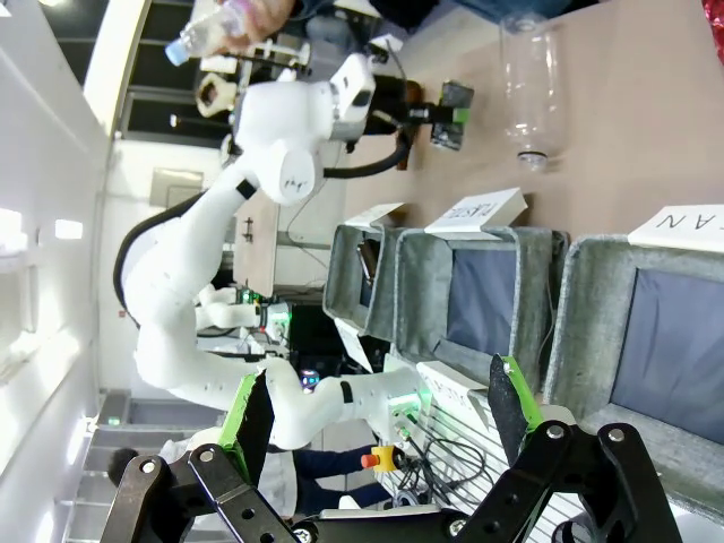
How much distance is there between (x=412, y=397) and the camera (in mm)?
832

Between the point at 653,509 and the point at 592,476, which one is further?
the point at 592,476

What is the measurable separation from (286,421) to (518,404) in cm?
69.8

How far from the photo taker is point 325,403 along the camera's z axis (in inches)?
31.13

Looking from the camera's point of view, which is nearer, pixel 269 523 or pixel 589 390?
pixel 269 523

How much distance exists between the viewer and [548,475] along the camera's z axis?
77mm

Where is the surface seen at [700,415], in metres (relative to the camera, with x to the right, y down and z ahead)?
(0.306, 0.117, 0.258)

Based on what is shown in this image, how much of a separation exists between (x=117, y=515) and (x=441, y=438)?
794 mm

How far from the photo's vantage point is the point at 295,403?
76.6 cm

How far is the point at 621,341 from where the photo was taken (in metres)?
0.349

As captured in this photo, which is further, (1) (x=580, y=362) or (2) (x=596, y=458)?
(1) (x=580, y=362)

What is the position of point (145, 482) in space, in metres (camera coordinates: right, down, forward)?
(-0.050, 0.047, 0.081)

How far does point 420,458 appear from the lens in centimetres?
84.7

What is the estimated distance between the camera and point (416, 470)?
0.846 metres

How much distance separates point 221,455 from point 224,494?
15 millimetres

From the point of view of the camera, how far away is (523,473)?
0.080 m

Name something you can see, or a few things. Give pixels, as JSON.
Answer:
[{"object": "CAN basket", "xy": [588, 294]}]

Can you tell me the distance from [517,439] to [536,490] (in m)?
0.041
